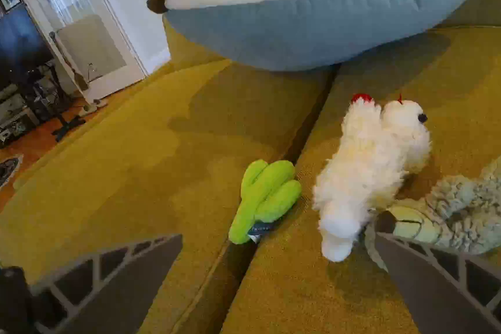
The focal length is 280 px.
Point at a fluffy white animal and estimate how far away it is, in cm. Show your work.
Pixel: (385, 144)
Endpoints: (328, 161), (396, 192)
Size in pixels = √((396 − 328)² + (192 − 161)²) = 75 px
True size ≈ 5.7 cm
Distance = focal length × true size ÷ size in pixels = 280 × 5.7 ÷ 75 = 21.3 cm
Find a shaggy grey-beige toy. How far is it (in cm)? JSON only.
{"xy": [465, 214], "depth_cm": 18.1}
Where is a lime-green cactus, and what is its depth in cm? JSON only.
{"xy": [271, 190], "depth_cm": 30.1}
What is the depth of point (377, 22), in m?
0.320
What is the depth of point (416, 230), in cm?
17.4
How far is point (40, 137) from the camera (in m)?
3.049
